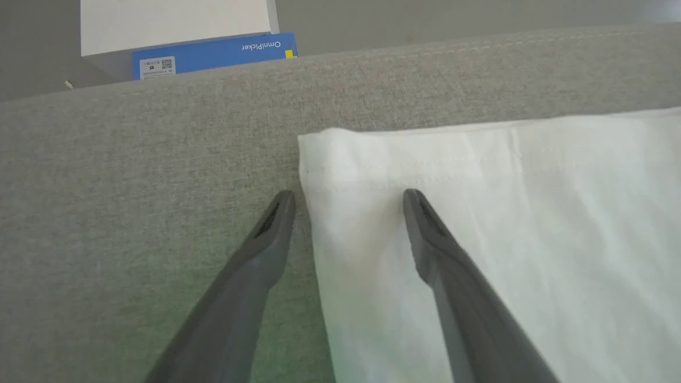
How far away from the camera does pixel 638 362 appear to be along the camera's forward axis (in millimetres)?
103

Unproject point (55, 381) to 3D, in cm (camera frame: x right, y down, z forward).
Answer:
(-9.9, 6.6, 9.3)

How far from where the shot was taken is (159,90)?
11.4 cm

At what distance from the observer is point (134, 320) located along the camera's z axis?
97 millimetres

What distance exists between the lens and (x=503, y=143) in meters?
0.11

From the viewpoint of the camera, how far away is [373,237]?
10.6 centimetres

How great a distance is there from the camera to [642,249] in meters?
0.11

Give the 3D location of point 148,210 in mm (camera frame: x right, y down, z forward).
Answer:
(-70, 7, 102)

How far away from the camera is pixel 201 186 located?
4.12 inches

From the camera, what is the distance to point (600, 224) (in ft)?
0.37

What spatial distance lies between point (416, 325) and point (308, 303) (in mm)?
39

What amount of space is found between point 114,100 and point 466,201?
14.8 cm

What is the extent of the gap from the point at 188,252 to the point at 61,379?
6.1 centimetres

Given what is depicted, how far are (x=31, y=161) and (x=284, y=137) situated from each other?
99 mm
